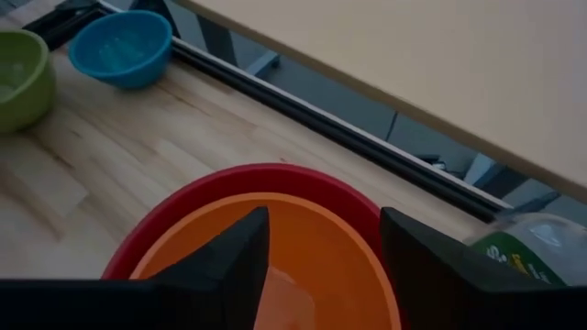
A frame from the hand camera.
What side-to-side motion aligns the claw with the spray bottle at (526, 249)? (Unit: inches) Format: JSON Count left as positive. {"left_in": -6.5}
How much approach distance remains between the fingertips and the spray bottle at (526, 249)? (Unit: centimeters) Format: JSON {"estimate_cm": 9.4}
